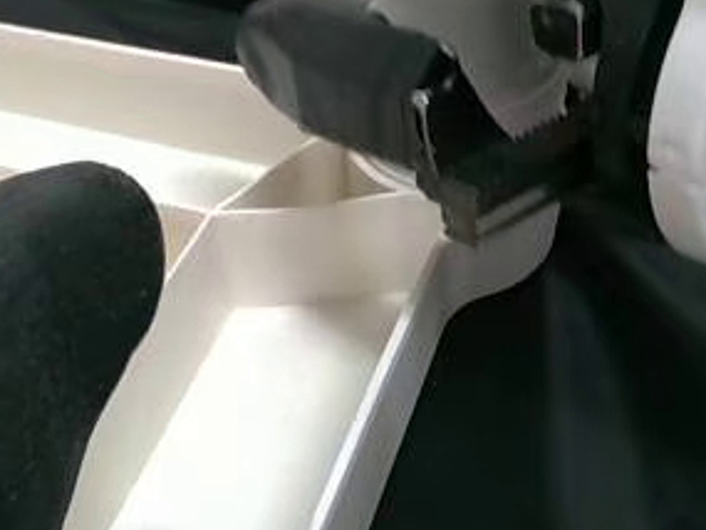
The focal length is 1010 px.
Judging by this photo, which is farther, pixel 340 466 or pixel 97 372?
pixel 340 466

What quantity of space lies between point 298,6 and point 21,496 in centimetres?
15.0

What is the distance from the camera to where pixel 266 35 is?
8.15 inches

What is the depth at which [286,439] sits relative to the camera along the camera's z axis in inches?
8.04

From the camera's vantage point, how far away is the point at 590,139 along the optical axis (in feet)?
0.587

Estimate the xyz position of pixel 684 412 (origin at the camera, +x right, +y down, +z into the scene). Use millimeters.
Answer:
(70, 31, 218)

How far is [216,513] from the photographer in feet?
0.642

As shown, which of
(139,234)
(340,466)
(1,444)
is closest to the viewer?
(1,444)

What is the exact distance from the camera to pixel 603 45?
0.168 m

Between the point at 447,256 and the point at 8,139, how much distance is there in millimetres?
136

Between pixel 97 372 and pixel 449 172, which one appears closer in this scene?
pixel 97 372

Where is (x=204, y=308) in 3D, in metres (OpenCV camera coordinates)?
(-0.031, 0.009, 0.213)

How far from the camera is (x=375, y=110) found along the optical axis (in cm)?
18.2

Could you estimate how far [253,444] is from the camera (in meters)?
0.202

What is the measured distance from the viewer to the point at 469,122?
0.179 metres

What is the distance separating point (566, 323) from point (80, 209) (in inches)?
6.59

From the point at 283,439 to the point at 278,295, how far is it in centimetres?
3.3

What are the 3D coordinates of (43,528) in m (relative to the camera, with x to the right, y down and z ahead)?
(-0.022, 0.019, 0.076)

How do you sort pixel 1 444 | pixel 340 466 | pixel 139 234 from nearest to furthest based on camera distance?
pixel 1 444 → pixel 139 234 → pixel 340 466

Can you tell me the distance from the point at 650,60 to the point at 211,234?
100 mm

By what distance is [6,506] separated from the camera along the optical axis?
0.069 meters

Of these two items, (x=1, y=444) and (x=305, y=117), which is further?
(x=305, y=117)

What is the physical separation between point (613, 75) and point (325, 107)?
0.058 meters
